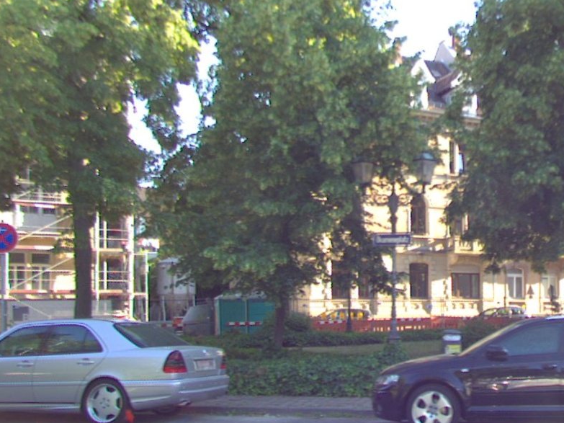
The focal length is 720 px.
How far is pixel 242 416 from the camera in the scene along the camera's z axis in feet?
34.9

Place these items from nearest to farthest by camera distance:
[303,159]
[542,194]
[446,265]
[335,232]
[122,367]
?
[122,367]
[335,232]
[303,159]
[542,194]
[446,265]

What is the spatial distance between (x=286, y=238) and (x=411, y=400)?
17.3ft

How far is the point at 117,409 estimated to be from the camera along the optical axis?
951 cm

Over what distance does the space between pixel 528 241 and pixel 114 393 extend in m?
13.1

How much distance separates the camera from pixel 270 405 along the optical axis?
11.2 m

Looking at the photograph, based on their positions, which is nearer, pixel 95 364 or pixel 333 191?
pixel 95 364

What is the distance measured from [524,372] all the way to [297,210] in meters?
5.71

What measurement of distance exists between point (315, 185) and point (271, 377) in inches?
132

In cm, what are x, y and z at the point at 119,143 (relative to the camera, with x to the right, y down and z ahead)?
(-383, -156, 1900)

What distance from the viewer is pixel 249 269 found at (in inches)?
454

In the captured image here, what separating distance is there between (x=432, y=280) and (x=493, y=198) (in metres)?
30.2

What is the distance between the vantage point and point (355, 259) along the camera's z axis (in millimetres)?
13751

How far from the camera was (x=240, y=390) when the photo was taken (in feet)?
39.8

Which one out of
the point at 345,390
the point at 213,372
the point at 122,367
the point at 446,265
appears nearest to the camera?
the point at 122,367

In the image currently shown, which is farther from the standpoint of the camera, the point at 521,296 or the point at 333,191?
the point at 521,296

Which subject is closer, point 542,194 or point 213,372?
point 213,372

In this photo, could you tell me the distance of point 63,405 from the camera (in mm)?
9890

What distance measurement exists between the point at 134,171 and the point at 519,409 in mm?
13306

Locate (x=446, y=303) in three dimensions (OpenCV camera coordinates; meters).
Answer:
(10.36, 5.56, 44.47)

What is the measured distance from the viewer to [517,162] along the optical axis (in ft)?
61.4

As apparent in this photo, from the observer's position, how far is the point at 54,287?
38.3m

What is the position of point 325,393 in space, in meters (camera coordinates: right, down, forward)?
(0.70, 2.87, 11.63)
